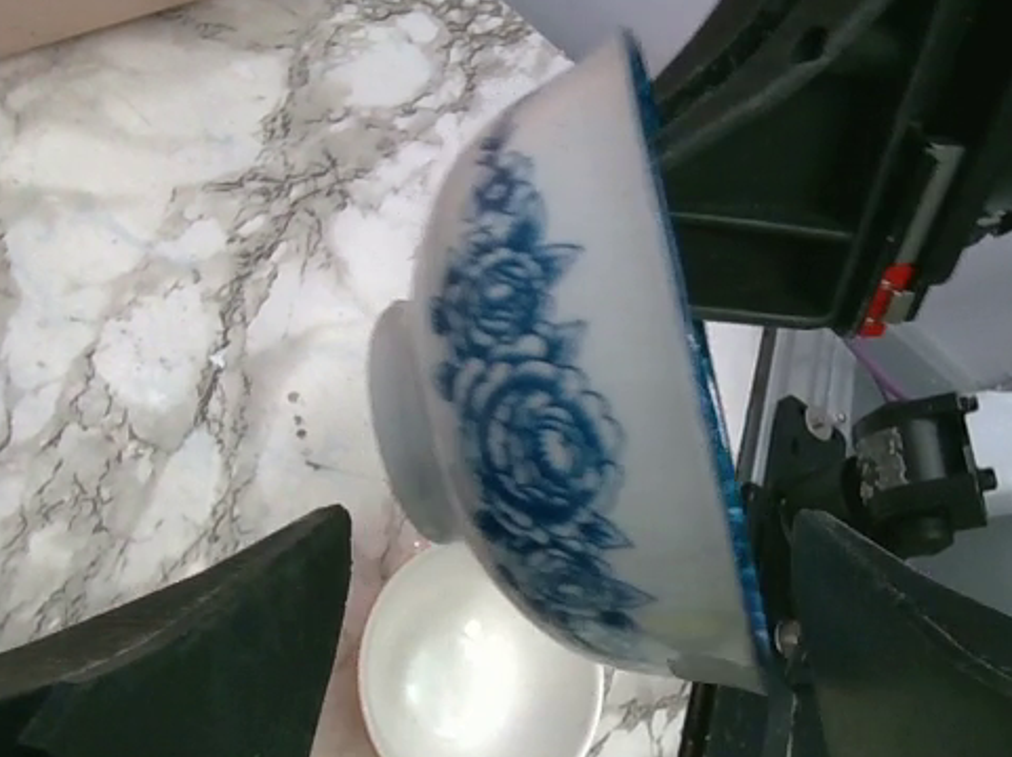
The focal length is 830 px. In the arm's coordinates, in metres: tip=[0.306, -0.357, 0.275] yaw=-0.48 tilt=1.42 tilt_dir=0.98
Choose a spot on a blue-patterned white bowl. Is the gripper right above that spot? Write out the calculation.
Blue-patterned white bowl: at (550, 430)
Where the gripper would land: (229, 724)
Gap right in the picture: about -0.027 m (measured parallel to the ground, though from here the point appears right of the landing spot)
Gap up in the picture: about -0.005 m (measured parallel to the ground, though from here the point appears above the landing spot)
Picture right, in the arm's axes = (cos(yaw), sin(yaw)) = (cos(-0.48), sin(-0.48)) = (0.887, -0.462)
Picture up, in the arm's axes = (-sin(yaw), cos(yaw)) = (0.462, 0.887)
Move = gap right * picture right + gap up * picture up = -0.027 * (0.887, -0.462) + (-0.005) * (0.462, 0.887) = (-0.026, 0.008) m
New position = tip + move = (0.306, -0.357) + (-0.026, 0.008) = (0.280, -0.349) m
Distance to move = sqrt((-0.026)^2 + 0.008^2) = 0.027 m
Lined up (within 0.02 m)? 0.027 >= 0.02, so no
